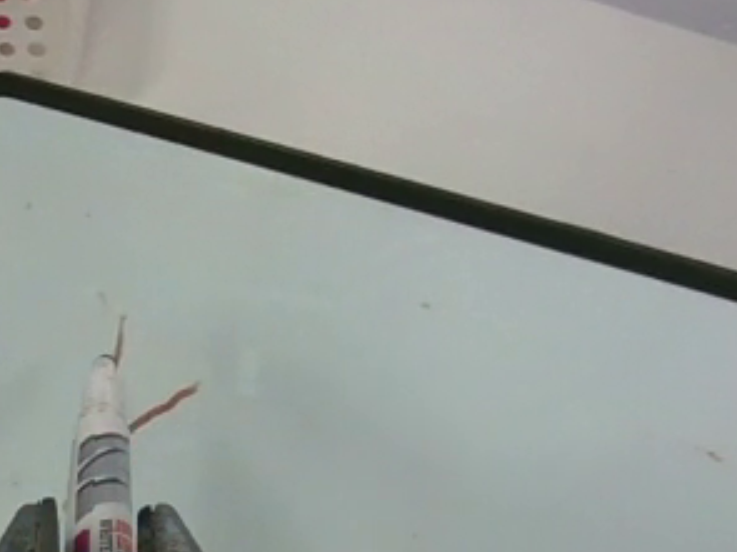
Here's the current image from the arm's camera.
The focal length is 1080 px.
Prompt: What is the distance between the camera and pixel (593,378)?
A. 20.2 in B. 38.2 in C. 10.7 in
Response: C.

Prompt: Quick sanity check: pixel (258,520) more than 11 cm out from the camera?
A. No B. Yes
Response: B.

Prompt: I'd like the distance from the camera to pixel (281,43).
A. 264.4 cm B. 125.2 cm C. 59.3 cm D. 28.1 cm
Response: C.

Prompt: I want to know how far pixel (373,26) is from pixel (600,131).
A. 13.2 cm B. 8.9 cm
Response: A.

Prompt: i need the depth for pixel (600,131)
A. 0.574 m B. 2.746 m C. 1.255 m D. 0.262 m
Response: A.

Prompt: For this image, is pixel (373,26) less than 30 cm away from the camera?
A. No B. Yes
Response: A.

